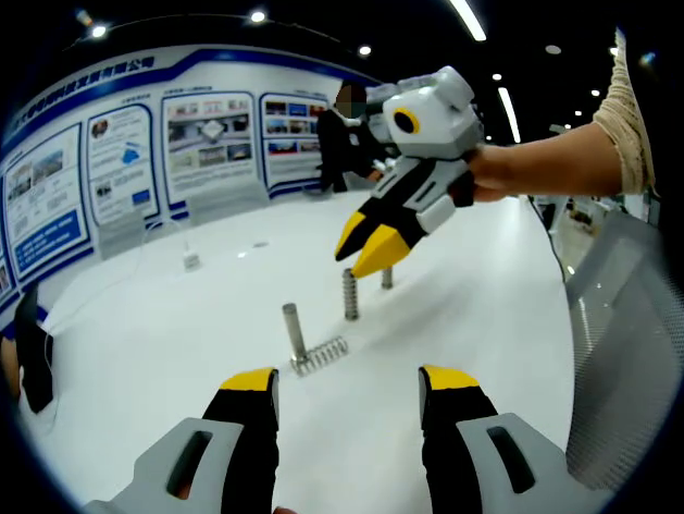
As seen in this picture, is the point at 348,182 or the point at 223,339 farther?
the point at 348,182

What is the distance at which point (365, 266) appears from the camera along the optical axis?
180mm

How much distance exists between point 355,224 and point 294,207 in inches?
33.86

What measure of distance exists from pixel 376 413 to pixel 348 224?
16.1 cm

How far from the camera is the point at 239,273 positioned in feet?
1.238

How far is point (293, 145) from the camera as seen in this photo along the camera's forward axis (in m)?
2.249

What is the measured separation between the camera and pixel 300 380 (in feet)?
0.562

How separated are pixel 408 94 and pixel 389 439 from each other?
260mm

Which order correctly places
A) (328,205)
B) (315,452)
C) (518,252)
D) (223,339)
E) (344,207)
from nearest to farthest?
1. (315,452)
2. (223,339)
3. (518,252)
4. (344,207)
5. (328,205)

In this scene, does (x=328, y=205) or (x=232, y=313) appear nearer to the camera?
(x=232, y=313)

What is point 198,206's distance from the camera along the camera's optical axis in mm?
899

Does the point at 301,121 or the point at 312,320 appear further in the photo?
the point at 301,121

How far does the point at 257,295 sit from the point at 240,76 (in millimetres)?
2401

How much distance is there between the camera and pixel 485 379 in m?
0.146

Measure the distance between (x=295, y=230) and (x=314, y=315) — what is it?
0.395 meters

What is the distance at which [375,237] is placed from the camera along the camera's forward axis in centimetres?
17.8

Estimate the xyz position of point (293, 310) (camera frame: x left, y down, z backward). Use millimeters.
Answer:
(38, 42, -173)

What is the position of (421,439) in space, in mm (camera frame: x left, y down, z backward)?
(-53, 121, -111)

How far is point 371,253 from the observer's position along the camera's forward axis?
0.576 ft

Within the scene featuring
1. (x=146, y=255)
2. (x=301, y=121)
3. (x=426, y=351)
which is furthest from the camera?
(x=301, y=121)

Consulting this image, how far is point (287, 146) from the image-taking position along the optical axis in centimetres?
221.0

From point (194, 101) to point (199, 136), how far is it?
36.4 centimetres

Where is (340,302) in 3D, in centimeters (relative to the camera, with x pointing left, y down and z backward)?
(0.1, 5.5, -28.0)
